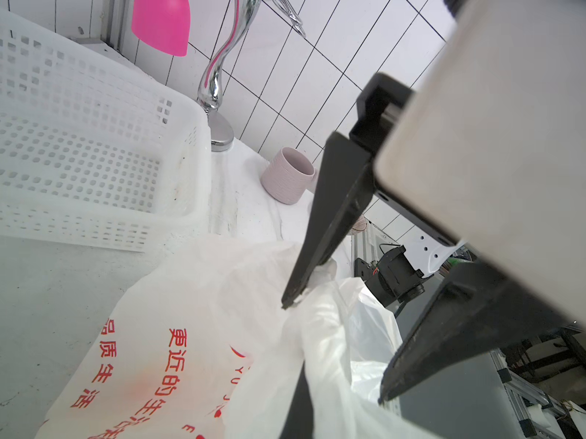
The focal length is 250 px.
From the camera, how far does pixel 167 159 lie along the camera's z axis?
43.8 cm

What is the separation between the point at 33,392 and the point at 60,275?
0.099m

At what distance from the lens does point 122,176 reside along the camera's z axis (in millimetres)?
386

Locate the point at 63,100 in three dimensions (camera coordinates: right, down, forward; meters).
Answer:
(-0.320, -0.156, 0.374)

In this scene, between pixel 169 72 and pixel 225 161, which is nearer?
pixel 225 161

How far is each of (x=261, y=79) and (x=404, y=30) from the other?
0.327m

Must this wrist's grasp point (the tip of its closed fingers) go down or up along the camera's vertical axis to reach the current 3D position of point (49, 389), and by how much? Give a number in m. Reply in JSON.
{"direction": "down", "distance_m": 0.081}

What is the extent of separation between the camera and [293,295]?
0.117 m

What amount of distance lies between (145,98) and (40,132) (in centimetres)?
13.6

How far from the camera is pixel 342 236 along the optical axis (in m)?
0.118

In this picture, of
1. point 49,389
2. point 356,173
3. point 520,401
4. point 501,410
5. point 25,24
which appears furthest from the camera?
point 520,401

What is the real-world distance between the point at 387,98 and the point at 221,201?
0.404 meters

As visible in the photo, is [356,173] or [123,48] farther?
[123,48]

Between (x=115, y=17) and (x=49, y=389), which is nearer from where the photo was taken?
(x=49, y=389)

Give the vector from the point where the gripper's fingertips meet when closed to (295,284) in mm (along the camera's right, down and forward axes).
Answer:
(-6, -23, 21)

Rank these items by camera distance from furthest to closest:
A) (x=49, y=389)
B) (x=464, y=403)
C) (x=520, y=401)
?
(x=520, y=401)
(x=464, y=403)
(x=49, y=389)

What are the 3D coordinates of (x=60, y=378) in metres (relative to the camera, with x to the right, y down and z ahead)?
(-0.198, 0.128, 0.228)

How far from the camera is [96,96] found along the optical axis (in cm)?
38.3

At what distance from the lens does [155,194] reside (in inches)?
15.56

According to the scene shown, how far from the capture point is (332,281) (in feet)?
0.398

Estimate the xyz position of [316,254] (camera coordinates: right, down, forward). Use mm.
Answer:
(12, 15, 111)

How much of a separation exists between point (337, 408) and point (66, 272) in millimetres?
326

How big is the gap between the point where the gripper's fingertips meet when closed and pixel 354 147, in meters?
0.081

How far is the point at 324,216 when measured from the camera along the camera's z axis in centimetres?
10.5

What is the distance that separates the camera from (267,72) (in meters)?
0.596

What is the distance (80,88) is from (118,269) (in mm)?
256

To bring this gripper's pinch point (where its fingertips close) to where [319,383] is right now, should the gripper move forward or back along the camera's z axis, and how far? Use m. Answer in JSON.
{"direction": "back", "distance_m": 0.021}
